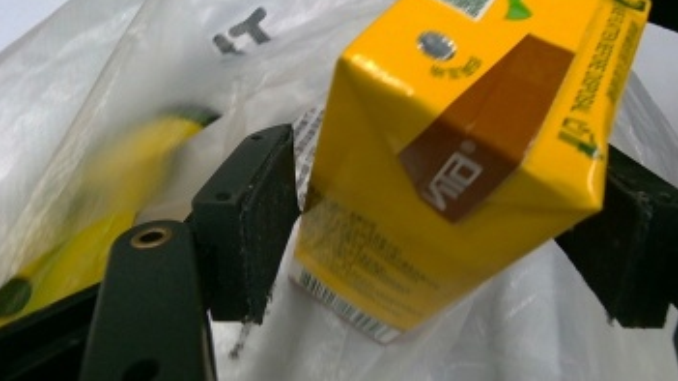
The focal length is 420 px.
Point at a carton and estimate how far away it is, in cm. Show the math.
Location: (480, 76)
Edge pixels: (327, 100), (605, 167)
Span in pixels = √((605 − 327)² + (167 − 100)²) = 286 px
True span ≈ 4.1 cm
Depth = focal length × true span / span in pixels = 420 × 4.1 / 286 = 6.0 cm
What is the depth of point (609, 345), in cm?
15.5
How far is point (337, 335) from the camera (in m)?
0.14
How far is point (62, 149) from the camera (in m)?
0.14
